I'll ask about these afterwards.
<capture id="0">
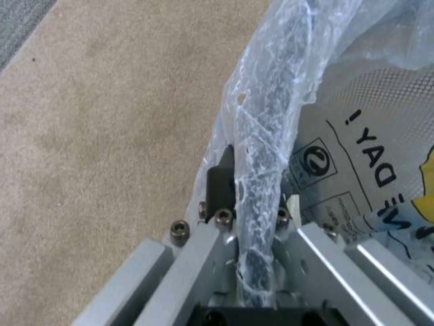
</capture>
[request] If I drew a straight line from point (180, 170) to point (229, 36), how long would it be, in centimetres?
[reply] 22.6 cm
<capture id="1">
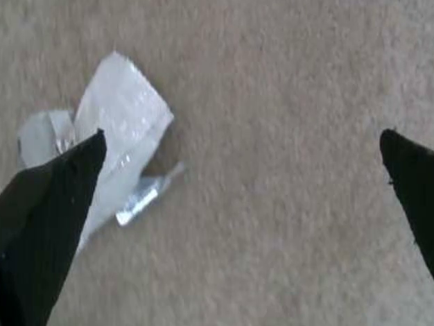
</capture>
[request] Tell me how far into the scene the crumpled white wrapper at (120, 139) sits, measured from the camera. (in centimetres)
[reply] 18.3 cm
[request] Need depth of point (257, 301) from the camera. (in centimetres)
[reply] 22.3 cm
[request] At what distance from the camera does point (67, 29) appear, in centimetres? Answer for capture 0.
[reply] 46.1 cm
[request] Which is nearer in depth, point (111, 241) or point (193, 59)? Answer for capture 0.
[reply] point (111, 241)
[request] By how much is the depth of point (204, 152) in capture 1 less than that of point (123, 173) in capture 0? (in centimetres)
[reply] 18.8 cm
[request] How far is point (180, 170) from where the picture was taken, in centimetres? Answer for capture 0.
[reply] 39.4 cm
